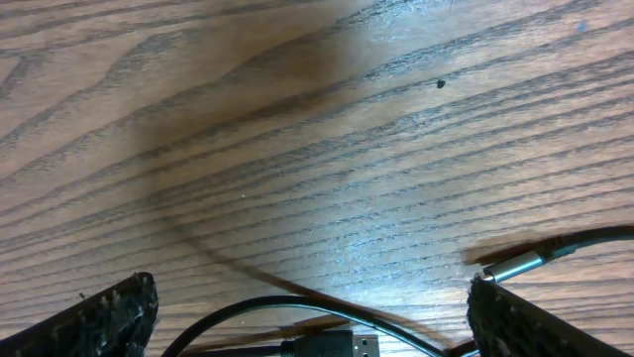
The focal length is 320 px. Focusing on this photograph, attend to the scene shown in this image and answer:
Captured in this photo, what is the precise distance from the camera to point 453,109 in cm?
11.8

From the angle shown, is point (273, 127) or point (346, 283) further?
point (346, 283)

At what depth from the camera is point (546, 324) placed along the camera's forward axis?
66mm

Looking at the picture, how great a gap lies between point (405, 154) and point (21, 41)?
0.145 metres

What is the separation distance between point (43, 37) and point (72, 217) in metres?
0.073

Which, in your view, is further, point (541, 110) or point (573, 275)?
point (573, 275)

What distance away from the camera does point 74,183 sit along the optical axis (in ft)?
0.440

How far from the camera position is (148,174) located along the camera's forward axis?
0.131 meters

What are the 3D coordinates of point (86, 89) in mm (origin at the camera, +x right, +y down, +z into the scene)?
(-86, -33, 119)

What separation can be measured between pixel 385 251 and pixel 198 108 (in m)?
0.097

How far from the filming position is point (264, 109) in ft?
0.393

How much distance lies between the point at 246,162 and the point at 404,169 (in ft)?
0.206

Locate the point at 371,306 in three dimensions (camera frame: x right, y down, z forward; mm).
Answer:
(26, 62, 155)

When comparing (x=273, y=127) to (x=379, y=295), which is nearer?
(x=273, y=127)

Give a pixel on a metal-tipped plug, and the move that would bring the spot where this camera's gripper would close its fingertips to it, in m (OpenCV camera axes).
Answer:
(515, 265), offset (0.087, 0.004, 0.044)

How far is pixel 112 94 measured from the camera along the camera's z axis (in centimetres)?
11.9

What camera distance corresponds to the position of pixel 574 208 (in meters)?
0.132

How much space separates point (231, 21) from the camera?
0.109 metres
